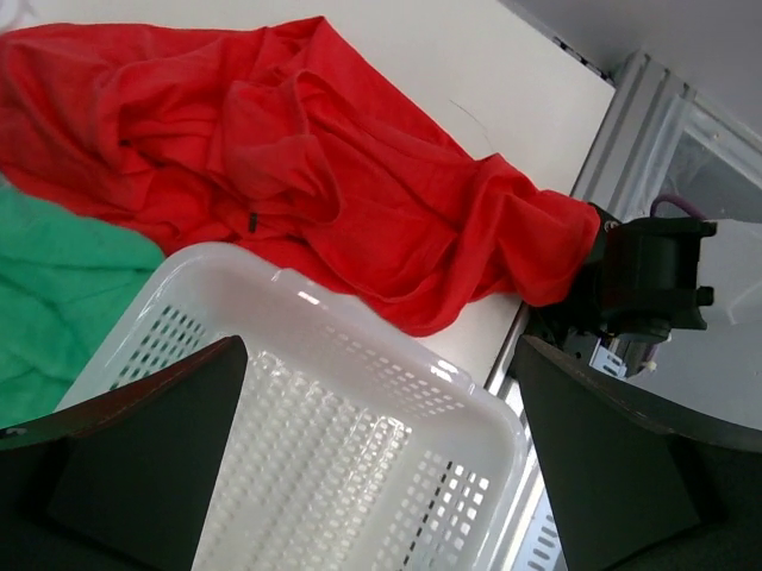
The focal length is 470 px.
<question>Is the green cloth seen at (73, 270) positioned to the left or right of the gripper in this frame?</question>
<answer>left</answer>
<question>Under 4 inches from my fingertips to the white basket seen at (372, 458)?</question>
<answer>No.</answer>
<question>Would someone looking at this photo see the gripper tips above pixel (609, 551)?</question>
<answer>Yes.</answer>
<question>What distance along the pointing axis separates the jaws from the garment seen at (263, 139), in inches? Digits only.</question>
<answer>8.1</answer>
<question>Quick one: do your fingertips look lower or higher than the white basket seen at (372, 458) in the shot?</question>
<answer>Higher.</answer>
